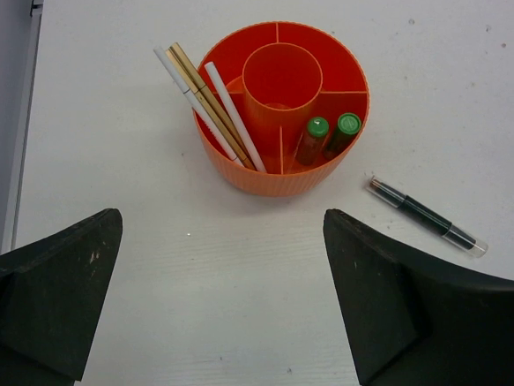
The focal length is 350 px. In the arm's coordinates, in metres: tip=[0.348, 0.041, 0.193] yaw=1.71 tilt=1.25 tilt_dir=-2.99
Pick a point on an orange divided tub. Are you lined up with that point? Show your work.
Orange divided tub: pixel (287, 74)
Spot straight below the gripper: (237, 269)
Gap right in the picture ≈ 0.047 m
Gap up in the picture ≈ 0.150 m
Picture right, in the arm's axes = (cos(yaw), sin(yaw)) = (cos(1.71), sin(1.71)) = (-0.139, 0.990)
Picture up, in the arm's axes = (-sin(yaw), cos(yaw)) = (-0.990, -0.139)
Move = gap right × picture right + gap up × picture up = 0.047 × (-0.139, 0.990) + 0.150 × (-0.990, -0.139) = (-0.155, 0.026) m
Goal = tip + move = (0.348, 0.041) + (-0.155, 0.026) = (0.193, 0.067) m
Distance to move = √((-0.155)² + 0.026²) = 0.157 m
Lined up (within 0.02 m)? 0.157 ≥ 0.02, so no
